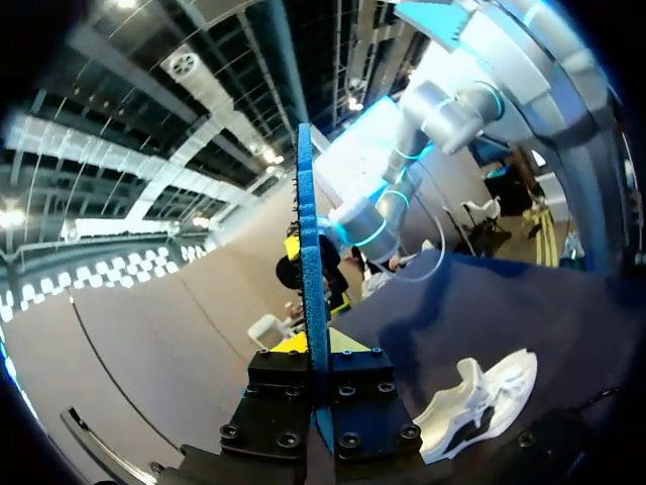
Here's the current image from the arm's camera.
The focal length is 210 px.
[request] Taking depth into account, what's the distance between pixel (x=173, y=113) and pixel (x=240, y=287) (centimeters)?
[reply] 366.0 centimeters
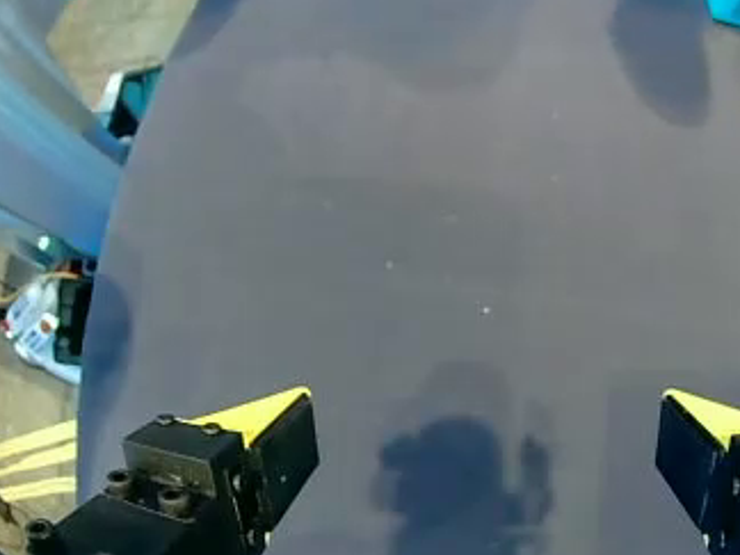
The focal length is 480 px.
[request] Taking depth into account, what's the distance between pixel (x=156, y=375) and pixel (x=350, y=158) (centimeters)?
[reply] 27.4 centimeters
